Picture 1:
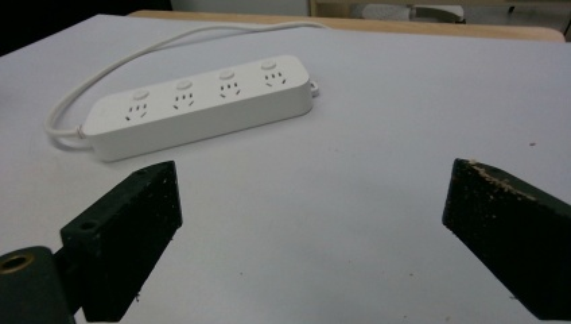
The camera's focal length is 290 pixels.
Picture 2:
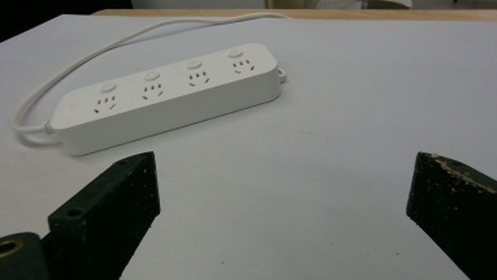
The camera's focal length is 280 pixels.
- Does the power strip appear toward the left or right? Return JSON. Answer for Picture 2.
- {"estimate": "left"}
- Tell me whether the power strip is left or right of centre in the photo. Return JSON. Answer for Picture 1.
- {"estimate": "left"}
